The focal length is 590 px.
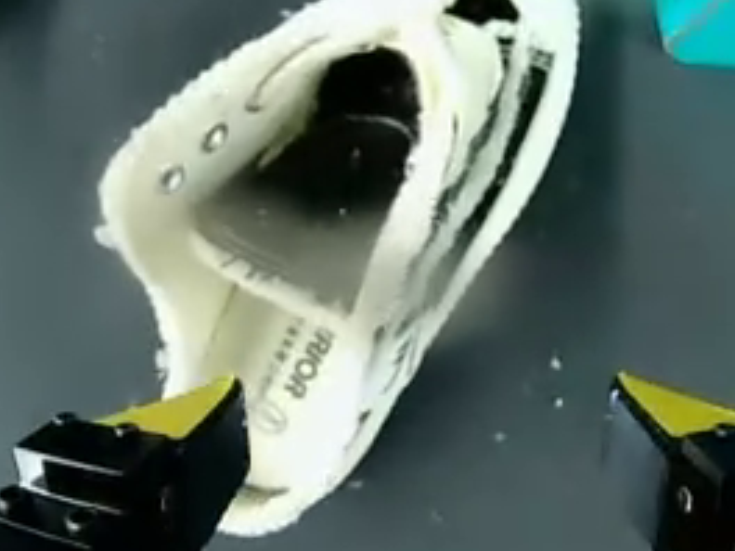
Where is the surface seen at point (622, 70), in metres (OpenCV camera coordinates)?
(0.107, -0.084, 0.220)

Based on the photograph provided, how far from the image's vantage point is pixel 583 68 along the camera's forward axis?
0.731 ft

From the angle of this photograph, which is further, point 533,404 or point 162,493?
point 533,404

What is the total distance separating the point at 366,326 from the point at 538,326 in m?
0.115

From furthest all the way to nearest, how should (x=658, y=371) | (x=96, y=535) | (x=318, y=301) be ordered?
(x=658, y=371)
(x=318, y=301)
(x=96, y=535)

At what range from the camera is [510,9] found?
17.3 centimetres

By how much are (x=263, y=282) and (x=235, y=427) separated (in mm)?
55

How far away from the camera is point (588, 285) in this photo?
0.226m

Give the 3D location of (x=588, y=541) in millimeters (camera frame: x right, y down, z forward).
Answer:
(92, 121, 229)

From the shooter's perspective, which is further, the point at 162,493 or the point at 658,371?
the point at 658,371

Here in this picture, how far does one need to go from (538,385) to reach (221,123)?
157 mm

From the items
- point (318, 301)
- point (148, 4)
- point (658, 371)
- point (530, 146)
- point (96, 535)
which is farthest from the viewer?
point (148, 4)

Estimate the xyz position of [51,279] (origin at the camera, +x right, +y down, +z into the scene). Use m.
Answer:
(-0.161, 0.008, 0.270)

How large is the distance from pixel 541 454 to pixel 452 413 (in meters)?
0.042

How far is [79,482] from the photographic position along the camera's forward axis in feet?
0.244

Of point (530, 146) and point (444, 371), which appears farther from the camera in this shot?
point (444, 371)

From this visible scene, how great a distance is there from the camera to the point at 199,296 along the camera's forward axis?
191 mm

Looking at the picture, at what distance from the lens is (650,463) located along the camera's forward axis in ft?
0.292

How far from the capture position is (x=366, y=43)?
0.157 meters

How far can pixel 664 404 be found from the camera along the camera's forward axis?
97 mm

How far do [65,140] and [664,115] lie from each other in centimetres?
28.4

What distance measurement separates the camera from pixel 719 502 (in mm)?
66

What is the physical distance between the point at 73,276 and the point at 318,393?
142 millimetres
